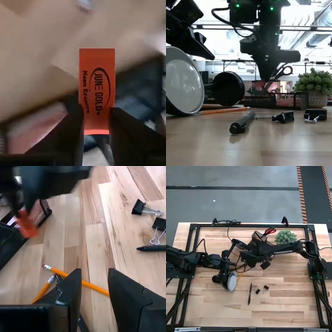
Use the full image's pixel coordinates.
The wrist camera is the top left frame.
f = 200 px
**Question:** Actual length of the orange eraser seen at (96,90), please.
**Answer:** 4.3 cm

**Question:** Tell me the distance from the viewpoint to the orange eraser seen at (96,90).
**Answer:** 9.7 cm

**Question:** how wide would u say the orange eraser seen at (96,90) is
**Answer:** 1.8 cm

